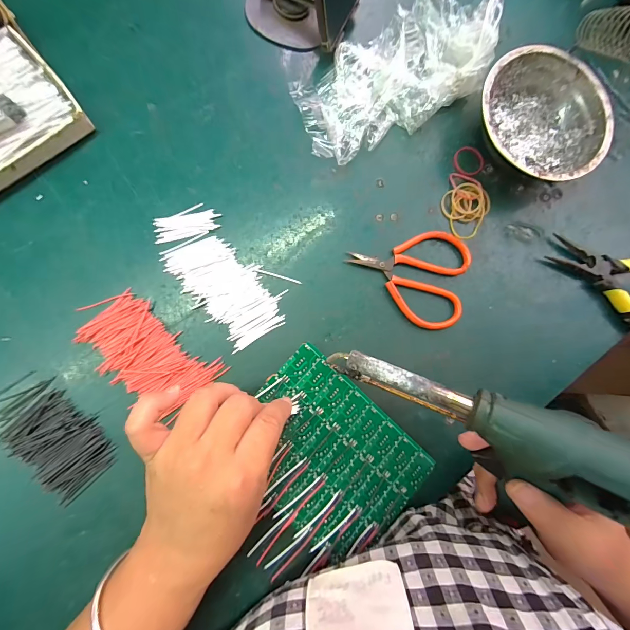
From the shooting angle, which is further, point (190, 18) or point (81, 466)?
point (190, 18)

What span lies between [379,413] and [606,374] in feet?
2.905

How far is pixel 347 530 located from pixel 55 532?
225 millimetres

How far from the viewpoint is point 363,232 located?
0.290 m

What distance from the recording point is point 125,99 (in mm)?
273

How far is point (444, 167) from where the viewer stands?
0.307m

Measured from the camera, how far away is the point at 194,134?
27.9cm

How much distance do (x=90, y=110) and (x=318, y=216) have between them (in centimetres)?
21.2

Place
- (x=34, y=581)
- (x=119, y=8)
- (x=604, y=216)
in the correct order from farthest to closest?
1. (x=604, y=216)
2. (x=119, y=8)
3. (x=34, y=581)

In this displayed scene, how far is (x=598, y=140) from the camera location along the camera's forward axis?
28.3 cm

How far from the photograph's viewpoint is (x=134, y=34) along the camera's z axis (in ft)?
0.905

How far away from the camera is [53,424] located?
9.64 inches

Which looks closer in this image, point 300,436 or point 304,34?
point 300,436

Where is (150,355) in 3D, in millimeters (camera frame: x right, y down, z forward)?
(-133, 32, 255)

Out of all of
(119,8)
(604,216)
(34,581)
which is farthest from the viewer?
(604,216)

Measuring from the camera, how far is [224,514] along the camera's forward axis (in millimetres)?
178

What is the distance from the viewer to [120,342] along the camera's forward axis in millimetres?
253

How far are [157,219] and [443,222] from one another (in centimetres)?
26.3

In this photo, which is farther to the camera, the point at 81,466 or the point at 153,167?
the point at 153,167

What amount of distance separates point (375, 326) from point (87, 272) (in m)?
0.249

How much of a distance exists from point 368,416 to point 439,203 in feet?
0.701

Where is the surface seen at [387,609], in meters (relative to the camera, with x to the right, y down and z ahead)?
(0.041, 0.165, 0.175)

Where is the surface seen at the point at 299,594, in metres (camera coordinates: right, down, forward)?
(-0.009, 0.171, 0.192)
